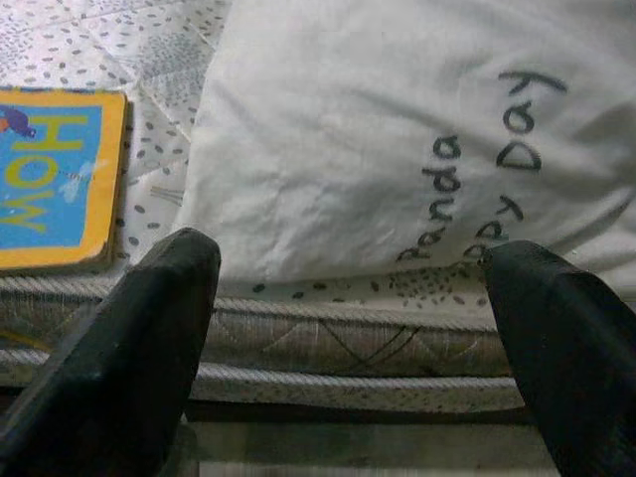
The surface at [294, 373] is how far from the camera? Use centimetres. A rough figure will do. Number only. 32
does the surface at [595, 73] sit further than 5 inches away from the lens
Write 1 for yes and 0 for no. 1
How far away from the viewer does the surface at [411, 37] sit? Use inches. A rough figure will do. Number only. 9
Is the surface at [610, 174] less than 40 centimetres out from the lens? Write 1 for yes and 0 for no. 1
